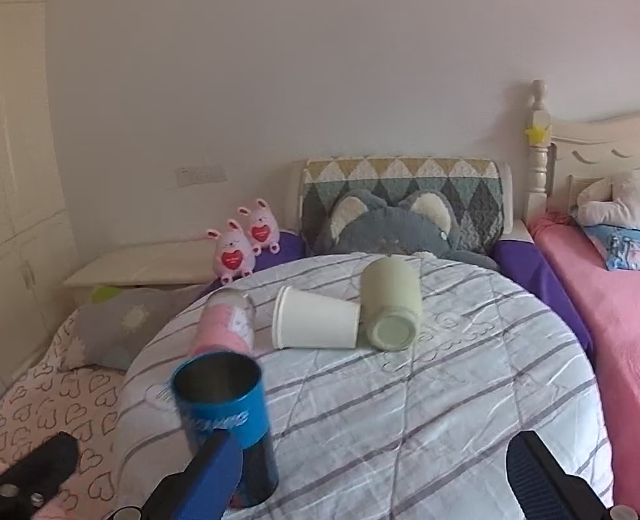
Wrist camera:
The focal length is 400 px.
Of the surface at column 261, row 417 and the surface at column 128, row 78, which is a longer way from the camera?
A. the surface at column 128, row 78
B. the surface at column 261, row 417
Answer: A
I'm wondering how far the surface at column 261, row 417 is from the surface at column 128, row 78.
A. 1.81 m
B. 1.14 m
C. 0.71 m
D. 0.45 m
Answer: A
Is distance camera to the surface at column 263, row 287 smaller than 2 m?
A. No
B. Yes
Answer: B
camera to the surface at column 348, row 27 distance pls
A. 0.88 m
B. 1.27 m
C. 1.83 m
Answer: B
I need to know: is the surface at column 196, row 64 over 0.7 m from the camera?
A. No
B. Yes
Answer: B
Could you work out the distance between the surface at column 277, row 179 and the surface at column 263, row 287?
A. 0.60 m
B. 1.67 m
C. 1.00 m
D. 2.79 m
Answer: C
